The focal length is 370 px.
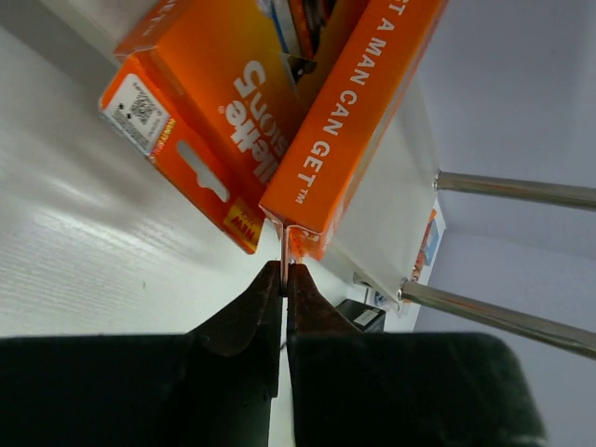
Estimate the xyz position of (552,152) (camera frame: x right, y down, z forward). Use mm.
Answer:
(355, -108, 508)

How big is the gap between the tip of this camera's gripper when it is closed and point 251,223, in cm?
3.0

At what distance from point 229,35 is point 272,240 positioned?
20.6cm

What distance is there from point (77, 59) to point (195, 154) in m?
0.088

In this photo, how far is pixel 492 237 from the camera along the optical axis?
0.854 metres

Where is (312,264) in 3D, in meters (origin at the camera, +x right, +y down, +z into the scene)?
(0.012, 0.038, 0.386)

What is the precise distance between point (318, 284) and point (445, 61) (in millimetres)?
302

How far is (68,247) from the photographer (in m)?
0.181

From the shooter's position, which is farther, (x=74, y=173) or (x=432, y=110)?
(x=432, y=110)

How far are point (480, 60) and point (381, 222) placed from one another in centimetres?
23.3

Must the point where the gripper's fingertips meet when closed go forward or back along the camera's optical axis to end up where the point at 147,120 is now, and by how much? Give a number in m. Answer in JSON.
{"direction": "back", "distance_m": 0.031}

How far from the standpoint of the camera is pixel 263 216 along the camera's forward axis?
172 mm

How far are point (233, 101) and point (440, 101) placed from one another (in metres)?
0.432

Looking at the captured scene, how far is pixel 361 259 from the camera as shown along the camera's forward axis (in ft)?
1.091

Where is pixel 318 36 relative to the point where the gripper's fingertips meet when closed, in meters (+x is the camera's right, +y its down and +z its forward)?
(0.014, -0.106, 0.021)

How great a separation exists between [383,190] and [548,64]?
0.241 metres

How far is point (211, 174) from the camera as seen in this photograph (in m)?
0.148

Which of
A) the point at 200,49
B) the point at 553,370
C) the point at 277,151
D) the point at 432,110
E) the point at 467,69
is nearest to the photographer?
the point at 200,49

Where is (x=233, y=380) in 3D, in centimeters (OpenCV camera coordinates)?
(-0.9, 2.1, 4.9)

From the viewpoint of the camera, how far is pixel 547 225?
698 millimetres

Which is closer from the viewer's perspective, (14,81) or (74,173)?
(14,81)

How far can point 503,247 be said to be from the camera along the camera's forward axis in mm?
842

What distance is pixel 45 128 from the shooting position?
16.3 centimetres

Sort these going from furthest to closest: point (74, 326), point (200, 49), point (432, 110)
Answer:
point (432, 110) → point (74, 326) → point (200, 49)

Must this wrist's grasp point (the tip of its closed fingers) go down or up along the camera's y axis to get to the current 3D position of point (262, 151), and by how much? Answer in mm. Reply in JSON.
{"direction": "up", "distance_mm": 50}

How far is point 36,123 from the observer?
6.29 inches

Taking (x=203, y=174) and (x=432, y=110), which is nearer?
(x=203, y=174)
